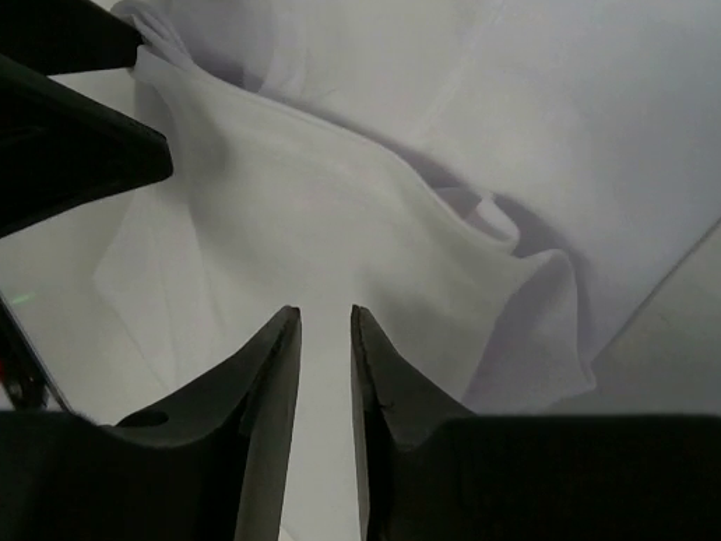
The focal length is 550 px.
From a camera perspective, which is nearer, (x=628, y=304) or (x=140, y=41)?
(x=628, y=304)

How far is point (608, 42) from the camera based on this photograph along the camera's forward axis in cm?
14.7

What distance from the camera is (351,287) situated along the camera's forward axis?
21.1 centimetres

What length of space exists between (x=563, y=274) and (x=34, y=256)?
0.42 metres

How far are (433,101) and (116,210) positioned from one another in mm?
228

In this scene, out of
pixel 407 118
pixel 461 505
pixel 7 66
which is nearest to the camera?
pixel 461 505

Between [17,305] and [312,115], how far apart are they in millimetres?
415

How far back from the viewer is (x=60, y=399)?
18.15 inches

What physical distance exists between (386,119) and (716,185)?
104mm

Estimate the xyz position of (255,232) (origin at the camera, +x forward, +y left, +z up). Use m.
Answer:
(0.237, 0.046, 0.016)

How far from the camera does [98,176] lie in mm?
154

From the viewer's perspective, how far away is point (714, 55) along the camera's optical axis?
13.3 cm

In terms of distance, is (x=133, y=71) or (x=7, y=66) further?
(x=133, y=71)

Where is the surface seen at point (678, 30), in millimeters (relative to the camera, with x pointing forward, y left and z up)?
(137, -80, 61)

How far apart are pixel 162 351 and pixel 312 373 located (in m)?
0.13

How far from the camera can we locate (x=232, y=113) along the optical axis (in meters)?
0.21

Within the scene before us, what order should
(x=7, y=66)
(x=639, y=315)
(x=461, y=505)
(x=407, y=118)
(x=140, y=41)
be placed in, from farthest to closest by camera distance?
(x=140, y=41) > (x=407, y=118) > (x=639, y=315) > (x=7, y=66) > (x=461, y=505)

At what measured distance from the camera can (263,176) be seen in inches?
8.75

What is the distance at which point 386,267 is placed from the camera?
0.644 ft

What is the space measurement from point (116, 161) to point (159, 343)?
0.651 feet

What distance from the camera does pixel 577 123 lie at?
157 millimetres

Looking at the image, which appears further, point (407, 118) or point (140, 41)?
point (140, 41)

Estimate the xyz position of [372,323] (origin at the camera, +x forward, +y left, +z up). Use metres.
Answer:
(0.129, -0.003, -0.012)
